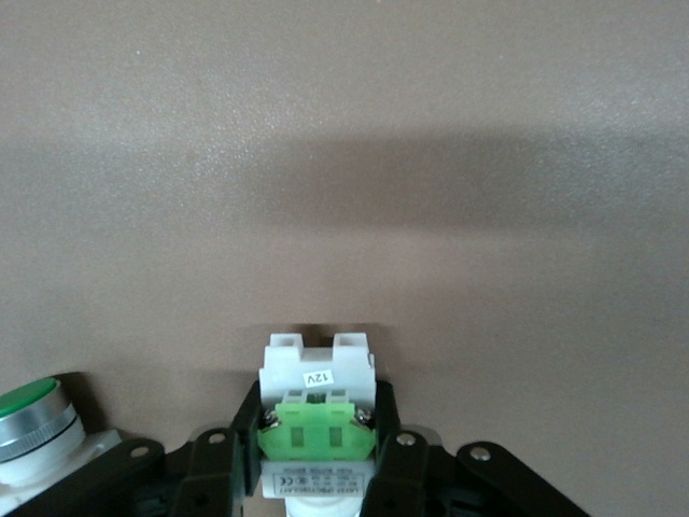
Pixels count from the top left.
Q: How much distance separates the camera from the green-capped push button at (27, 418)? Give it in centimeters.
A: 13.9
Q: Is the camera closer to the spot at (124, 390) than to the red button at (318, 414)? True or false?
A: false
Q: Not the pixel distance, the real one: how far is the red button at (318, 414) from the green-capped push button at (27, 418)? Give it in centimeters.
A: 9.9
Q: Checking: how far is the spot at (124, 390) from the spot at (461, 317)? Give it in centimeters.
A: 13.1
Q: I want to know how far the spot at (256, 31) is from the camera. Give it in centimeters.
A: 13.0
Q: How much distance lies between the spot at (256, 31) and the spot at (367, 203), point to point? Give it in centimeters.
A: 6.4
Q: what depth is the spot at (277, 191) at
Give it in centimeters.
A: 14.1
